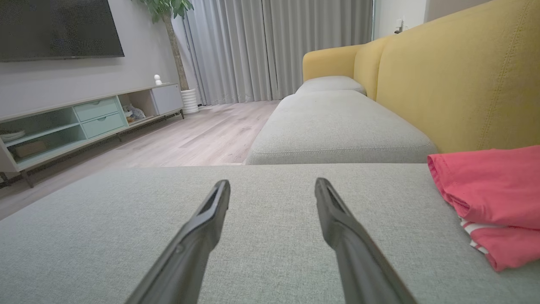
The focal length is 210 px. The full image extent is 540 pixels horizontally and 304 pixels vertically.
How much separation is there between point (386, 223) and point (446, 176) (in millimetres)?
119

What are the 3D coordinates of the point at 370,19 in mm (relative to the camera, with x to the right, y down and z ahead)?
(1403, -1837, 3036)

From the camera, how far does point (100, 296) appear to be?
192 millimetres

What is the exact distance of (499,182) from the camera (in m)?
0.232

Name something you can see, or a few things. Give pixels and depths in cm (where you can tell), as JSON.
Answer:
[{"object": "potted plant", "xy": [166, 6]}, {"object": "wall TV", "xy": [55, 27], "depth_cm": 177.4}, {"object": "garment", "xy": [493, 191], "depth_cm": 22.5}]

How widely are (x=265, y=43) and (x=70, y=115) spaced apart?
2.725 metres

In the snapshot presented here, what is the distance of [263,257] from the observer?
21.4 cm

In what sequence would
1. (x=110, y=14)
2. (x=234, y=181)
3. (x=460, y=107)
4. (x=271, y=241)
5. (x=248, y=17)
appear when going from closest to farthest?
1. (x=271, y=241)
2. (x=234, y=181)
3. (x=460, y=107)
4. (x=110, y=14)
5. (x=248, y=17)

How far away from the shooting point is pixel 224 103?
3.948 m

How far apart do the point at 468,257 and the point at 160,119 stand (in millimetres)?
3467

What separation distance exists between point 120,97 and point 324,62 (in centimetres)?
242.7

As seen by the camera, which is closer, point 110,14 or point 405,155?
point 405,155

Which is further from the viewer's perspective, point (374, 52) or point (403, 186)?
point (374, 52)

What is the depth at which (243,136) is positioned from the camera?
1952 mm

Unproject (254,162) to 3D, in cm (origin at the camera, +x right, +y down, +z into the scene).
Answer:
(-4.7, 3.3, 64.4)

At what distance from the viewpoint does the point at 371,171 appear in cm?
37.4

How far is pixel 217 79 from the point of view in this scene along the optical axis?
3.815m

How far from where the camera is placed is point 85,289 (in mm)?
201
